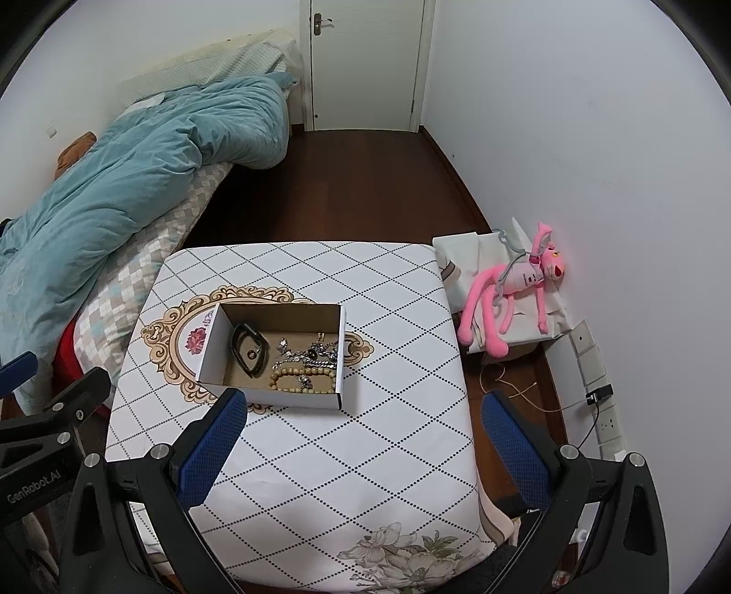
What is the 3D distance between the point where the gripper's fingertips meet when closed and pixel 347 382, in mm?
252

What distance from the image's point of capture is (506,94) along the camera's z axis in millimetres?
760

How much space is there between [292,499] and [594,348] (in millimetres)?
771

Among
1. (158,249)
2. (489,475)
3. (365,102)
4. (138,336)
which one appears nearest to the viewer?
(138,336)

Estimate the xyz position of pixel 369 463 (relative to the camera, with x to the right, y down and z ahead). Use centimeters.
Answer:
(0.8, 18.9, 31.2)

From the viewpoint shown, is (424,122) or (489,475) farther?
(424,122)

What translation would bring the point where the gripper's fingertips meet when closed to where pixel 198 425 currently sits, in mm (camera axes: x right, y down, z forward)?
(-56, 2, -53)

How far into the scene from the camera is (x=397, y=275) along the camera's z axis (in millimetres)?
482

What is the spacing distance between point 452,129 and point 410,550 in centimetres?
185.0

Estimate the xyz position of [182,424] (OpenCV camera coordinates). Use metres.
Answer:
(-0.258, 0.163, 0.316)

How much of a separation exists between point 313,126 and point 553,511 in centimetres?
244.2

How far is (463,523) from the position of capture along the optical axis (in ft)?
0.863

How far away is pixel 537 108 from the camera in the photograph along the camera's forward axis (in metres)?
0.619

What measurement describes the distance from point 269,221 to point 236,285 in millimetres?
899

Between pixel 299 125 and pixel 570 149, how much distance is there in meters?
2.008

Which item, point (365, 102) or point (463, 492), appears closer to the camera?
point (463, 492)

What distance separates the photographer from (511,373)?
83.2cm

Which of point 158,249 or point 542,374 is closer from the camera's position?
point 158,249

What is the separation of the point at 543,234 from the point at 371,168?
1.170m

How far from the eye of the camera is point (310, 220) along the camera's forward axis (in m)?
1.254

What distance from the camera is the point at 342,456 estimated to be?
31.5 centimetres

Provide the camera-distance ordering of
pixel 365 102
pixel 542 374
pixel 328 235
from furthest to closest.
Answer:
pixel 365 102, pixel 328 235, pixel 542 374

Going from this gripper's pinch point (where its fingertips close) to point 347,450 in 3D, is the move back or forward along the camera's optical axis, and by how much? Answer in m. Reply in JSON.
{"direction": "forward", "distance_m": 0.192}

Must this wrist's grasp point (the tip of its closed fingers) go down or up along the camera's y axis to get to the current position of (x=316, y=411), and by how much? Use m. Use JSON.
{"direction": "down", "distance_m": 0.095}

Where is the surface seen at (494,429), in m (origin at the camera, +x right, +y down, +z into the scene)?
(0.050, 0.045, 0.092)

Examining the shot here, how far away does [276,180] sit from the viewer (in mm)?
1458

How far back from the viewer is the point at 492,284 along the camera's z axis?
0.792 meters
